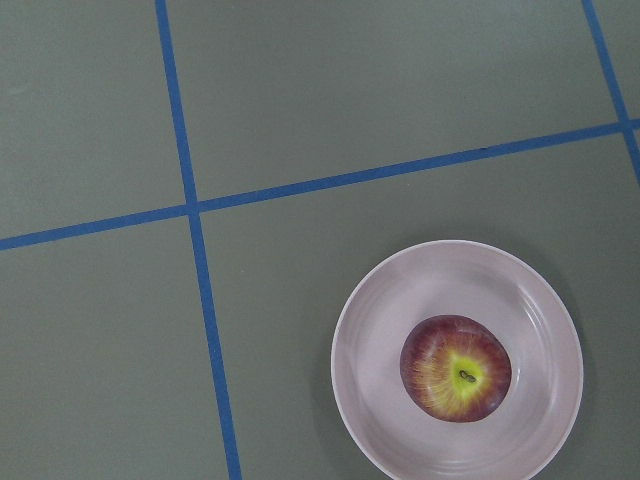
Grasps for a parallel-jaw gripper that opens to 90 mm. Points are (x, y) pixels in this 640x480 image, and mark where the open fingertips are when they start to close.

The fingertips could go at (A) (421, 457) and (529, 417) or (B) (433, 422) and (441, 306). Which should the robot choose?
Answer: B

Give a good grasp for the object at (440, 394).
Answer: [[429, 423], [468, 311]]

